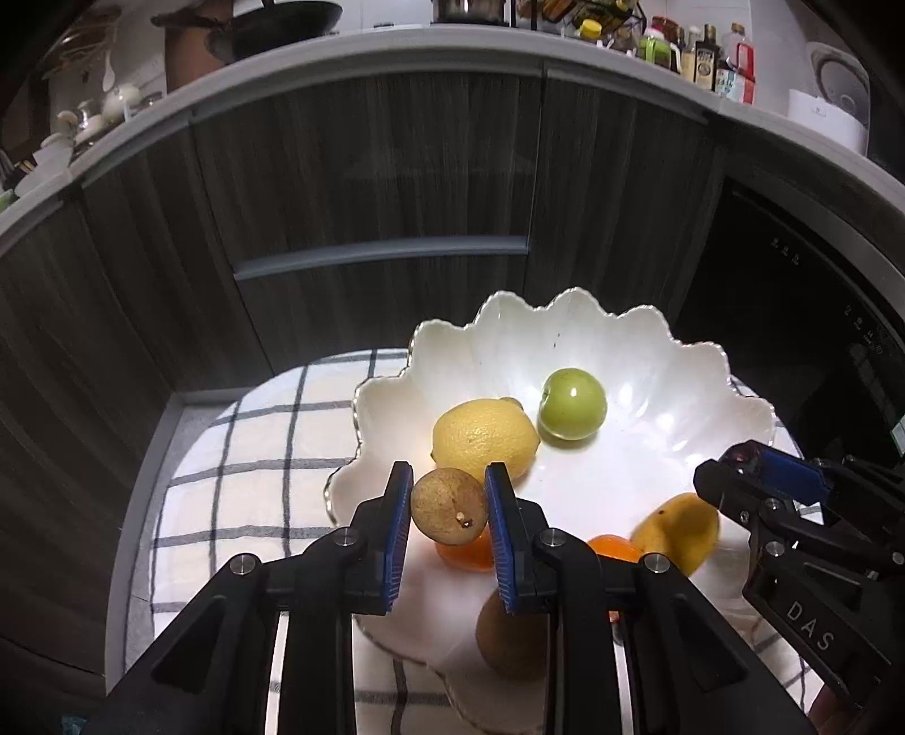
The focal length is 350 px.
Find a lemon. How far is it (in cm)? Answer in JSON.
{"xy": [484, 438], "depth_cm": 18.1}
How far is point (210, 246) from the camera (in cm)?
52.5
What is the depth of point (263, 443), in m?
0.245
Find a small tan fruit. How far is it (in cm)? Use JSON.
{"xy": [449, 506], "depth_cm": 10.3}
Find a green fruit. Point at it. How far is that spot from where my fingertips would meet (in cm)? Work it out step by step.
Where the fingertips would meet: at (447, 474), depth ~ 13.1 cm
Green fruit: at (572, 403), depth ~ 20.9 cm
Forward = object depth - fingertip depth = 20.9 - 13.1 = 7.8 cm
Right of the fingertips ~ 7.8 cm
Down from the fingertips ~ -2.3 cm
Straight-line distance = sqrt(forward**2 + right**2 + down**2) = sqrt(7.8**2 + 7.8**2 + (-2.3)**2) = 11.3 cm
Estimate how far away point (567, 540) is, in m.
0.076
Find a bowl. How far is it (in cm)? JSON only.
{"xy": [565, 316], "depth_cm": 25.8}
